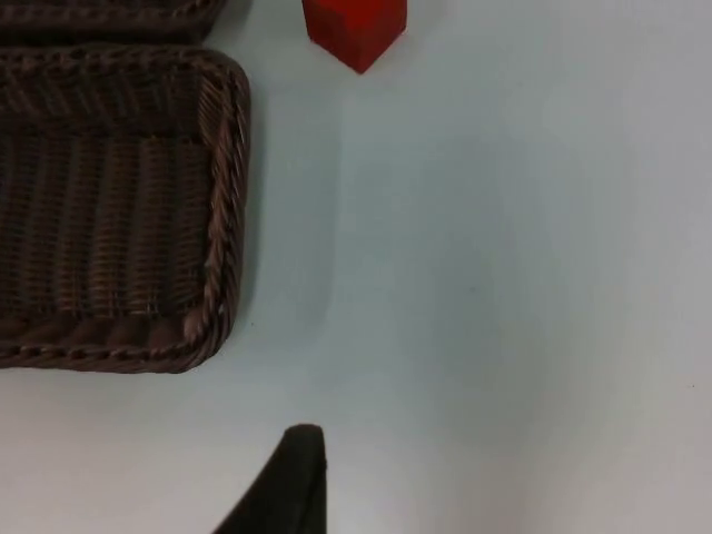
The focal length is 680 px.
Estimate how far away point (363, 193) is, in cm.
44.2
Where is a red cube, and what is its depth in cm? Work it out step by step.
Pixel: (353, 26)
Edge pixels: (309, 37), (397, 37)
Size in pixels = 397 - 309 = 88 px
True size ≈ 6.0 cm
Distance = focal length × true size / size in pixels = 680 × 6.0 / 88 = 46.4 cm
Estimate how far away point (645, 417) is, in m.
0.39
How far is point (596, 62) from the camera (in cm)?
46.4
